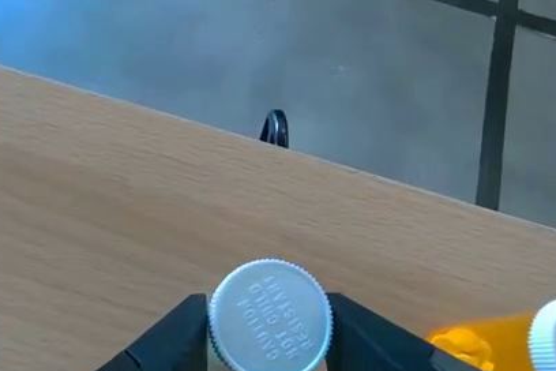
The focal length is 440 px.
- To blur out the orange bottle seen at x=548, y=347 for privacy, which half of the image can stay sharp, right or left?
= left
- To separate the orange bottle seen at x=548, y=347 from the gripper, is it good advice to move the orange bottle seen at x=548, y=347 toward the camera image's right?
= yes
